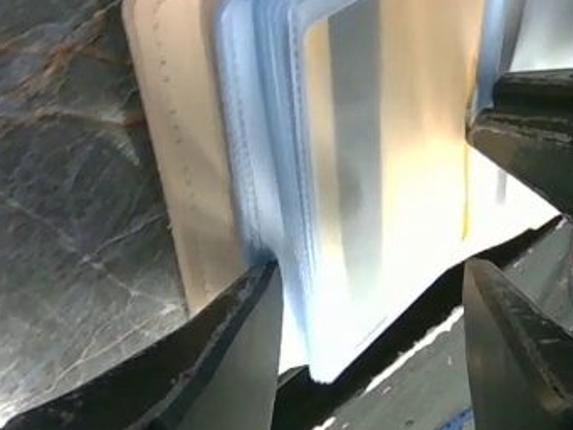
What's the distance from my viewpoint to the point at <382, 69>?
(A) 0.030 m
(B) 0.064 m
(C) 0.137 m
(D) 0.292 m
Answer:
C
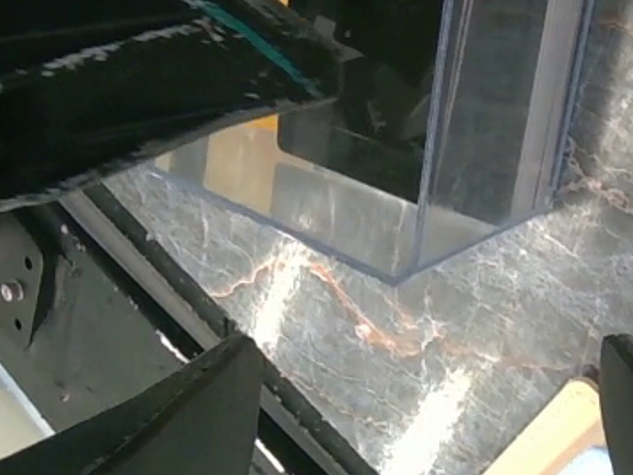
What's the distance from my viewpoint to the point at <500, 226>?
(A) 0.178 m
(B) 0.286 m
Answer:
A
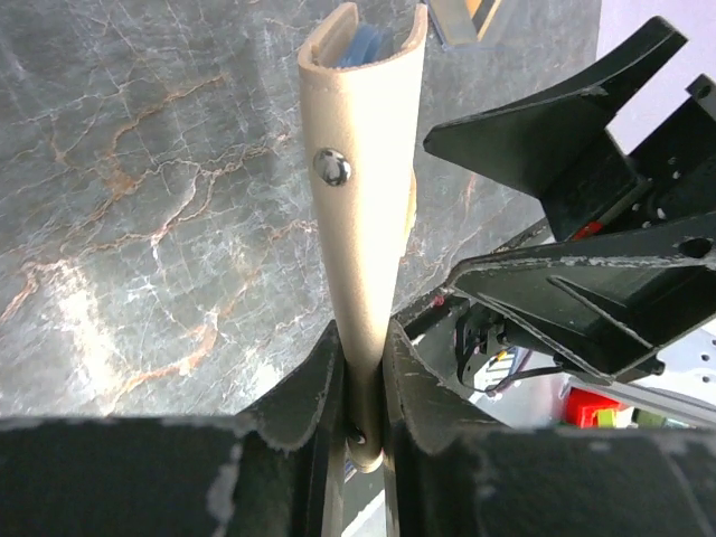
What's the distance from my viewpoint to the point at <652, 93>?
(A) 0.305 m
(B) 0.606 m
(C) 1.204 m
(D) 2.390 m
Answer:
B
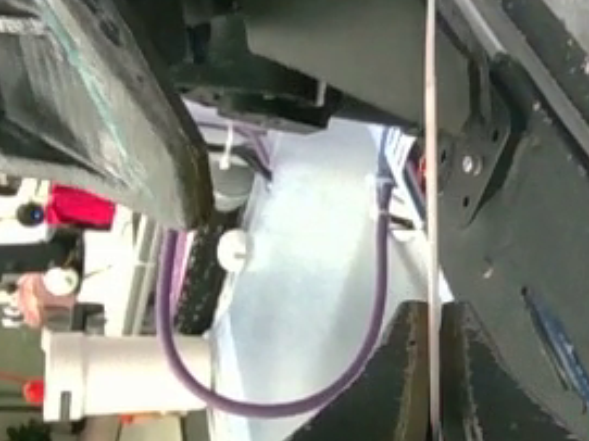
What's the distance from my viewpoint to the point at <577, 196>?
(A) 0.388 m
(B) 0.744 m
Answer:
A
